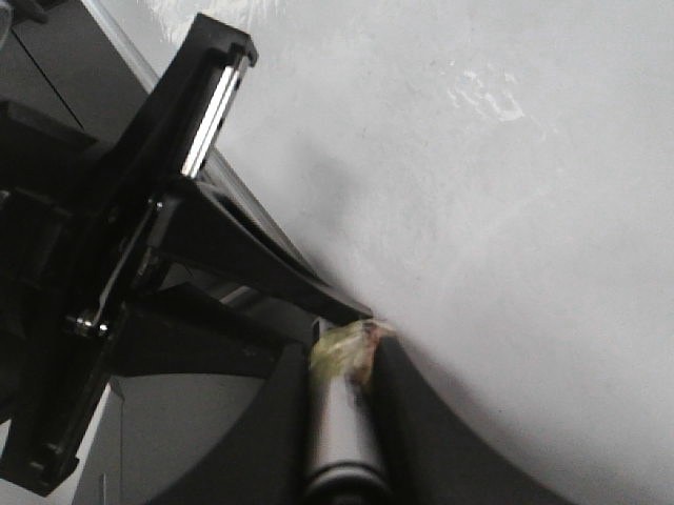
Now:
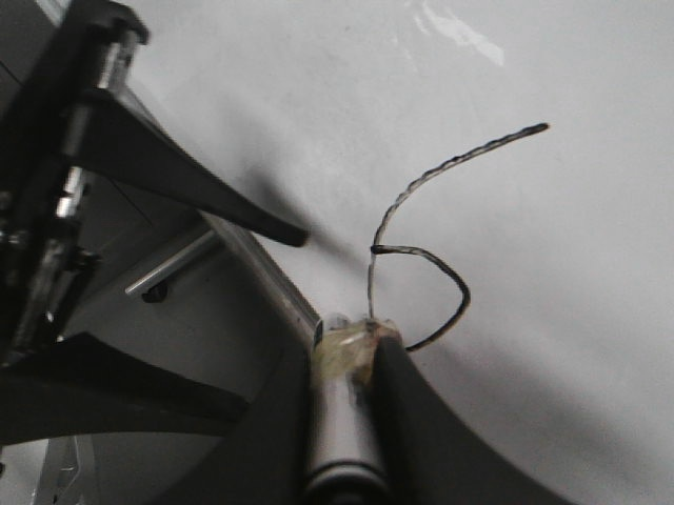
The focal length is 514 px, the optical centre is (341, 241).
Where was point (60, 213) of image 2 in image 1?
moved
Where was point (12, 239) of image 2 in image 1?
moved
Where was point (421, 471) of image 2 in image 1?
on the gripper
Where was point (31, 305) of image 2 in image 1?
moved
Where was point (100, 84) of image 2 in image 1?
moved
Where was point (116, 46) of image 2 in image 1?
moved
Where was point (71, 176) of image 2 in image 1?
moved
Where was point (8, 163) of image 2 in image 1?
moved
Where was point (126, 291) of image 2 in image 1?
hidden
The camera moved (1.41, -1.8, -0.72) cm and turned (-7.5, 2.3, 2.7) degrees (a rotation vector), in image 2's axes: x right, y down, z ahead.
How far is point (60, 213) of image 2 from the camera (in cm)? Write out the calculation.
In image 1: it moved, so can't triangulate
Estimated depth ≈ 16.8 cm
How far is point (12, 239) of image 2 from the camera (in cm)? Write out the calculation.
In image 1: it moved, so can't triangulate
Estimated depth ≈ 15.7 cm
